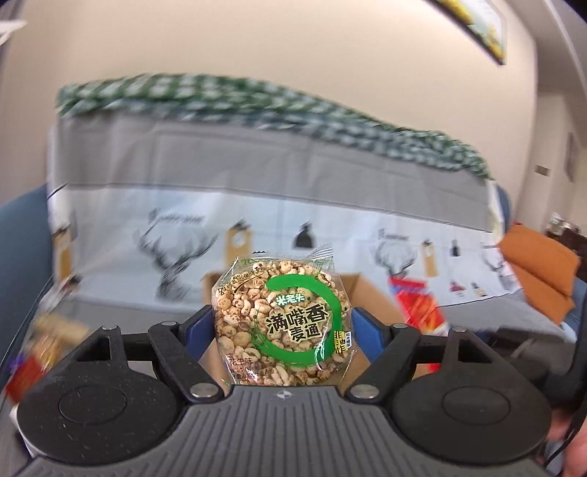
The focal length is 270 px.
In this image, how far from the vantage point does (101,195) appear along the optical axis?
518 mm

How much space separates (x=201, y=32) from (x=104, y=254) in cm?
68.1

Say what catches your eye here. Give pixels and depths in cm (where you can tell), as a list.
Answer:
- orange cushion [539, 272]
- cardboard box [371, 297]: 46.1 cm

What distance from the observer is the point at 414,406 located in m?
0.051

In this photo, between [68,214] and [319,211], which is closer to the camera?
[68,214]

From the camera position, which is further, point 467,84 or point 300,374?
point 467,84

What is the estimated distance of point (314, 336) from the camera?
12.1 cm

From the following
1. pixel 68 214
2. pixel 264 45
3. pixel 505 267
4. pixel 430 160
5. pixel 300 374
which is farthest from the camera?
pixel 505 267

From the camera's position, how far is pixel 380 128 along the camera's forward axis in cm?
76.2

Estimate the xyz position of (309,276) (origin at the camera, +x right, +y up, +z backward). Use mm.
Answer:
(11, -14, -126)

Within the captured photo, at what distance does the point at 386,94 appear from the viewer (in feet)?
2.796

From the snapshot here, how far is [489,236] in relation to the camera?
1.018 metres

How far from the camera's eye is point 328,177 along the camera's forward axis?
28.15 inches

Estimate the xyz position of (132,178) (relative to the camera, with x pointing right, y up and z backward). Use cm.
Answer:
(-35.1, 15.5, -54.5)

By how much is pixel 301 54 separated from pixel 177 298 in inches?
31.43

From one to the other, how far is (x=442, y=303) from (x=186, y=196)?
78.5 cm

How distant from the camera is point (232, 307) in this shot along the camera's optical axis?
12.3cm

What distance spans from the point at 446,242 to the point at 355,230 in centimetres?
41.8
